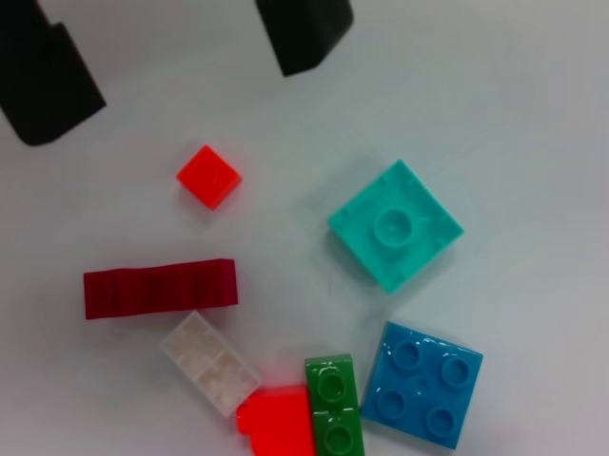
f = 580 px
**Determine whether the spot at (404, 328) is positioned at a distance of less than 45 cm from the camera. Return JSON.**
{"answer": true}

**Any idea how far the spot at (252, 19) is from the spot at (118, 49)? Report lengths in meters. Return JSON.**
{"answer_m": 0.049}

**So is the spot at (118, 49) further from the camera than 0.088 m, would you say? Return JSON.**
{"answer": true}

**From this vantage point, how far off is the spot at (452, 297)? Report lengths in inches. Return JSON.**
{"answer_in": 7.7}

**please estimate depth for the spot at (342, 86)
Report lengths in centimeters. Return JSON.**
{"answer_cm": 20.3}

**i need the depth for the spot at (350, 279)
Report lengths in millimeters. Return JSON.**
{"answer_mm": 197}

